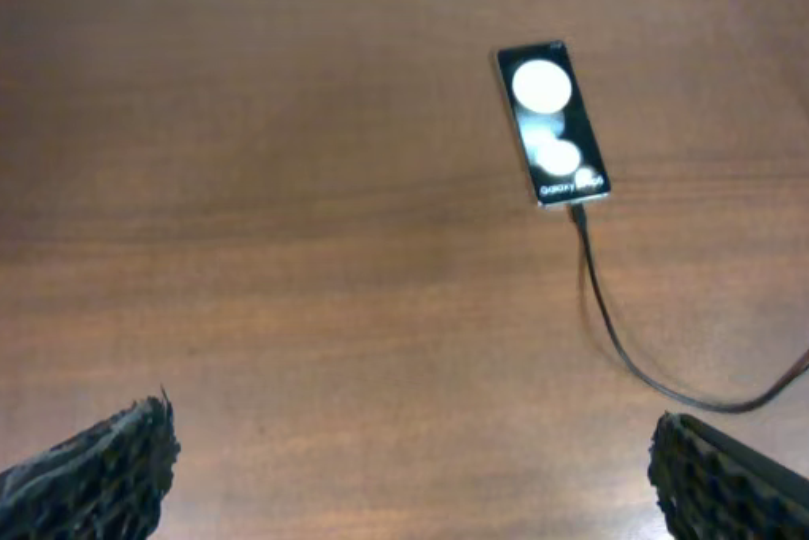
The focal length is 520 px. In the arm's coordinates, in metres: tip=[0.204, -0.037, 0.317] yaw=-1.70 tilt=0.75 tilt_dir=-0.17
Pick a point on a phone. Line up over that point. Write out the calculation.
Phone: at (570, 180)
Where the gripper would land: (404, 416)
Error right in the image ≈ 0.145 m
Error up in the image ≈ 0.207 m
Image right, in the arm's axes = (cos(yaw), sin(yaw)) = (cos(-1.70), sin(-1.70)) = (-0.129, -0.992)
Image up, in the arm's axes = (-sin(yaw), cos(yaw)) = (0.992, -0.129)
Move = error right × image right + error up × image up = 0.145 × (-0.129, -0.992) + 0.207 × (0.992, -0.129) = (0.187, -0.171) m
New position = tip + move = (0.204, -0.037) + (0.187, -0.171) = (0.391, -0.208) m
Length of the move = √(0.187² + (-0.171)²) = 0.253 m
Lined up to begin with (within 0.02 m)? 0.253 ≥ 0.02, so no
